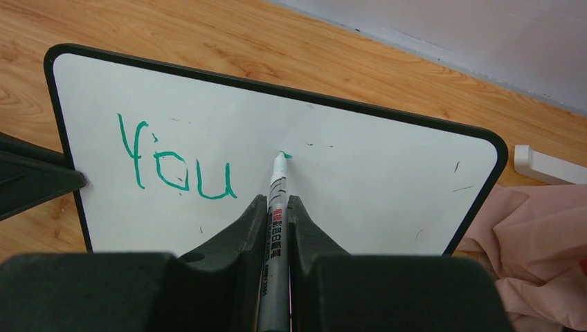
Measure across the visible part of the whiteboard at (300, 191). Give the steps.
Real size ≈ 29.5 cm
Endpoints: (62, 143), (467, 226)
Size in the image = √((467 - 62)² + (226 - 143)²) = 413 px
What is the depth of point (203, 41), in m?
0.45
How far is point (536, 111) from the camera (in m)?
0.43
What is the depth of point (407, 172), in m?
0.19
